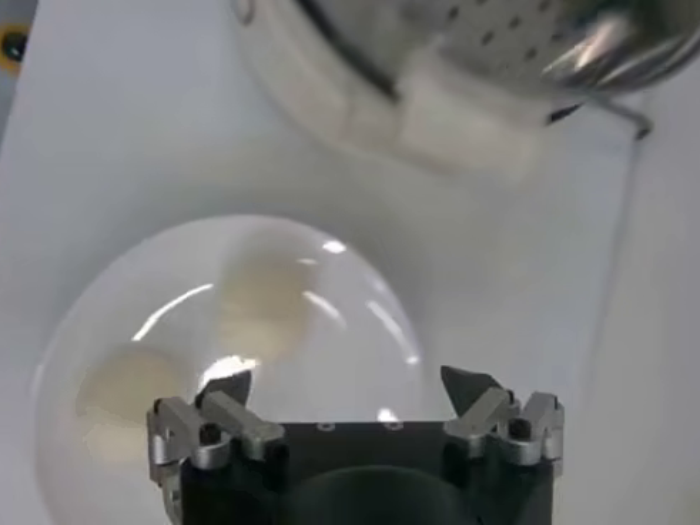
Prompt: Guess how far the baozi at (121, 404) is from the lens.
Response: 35.3 cm

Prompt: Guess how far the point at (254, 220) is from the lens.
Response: 36.9 cm

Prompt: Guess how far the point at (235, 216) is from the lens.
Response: 36.3 cm

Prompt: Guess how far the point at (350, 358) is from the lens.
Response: 41.9 cm

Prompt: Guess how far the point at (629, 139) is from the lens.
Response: 54.3 cm

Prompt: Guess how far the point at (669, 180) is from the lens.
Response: 55.3 cm

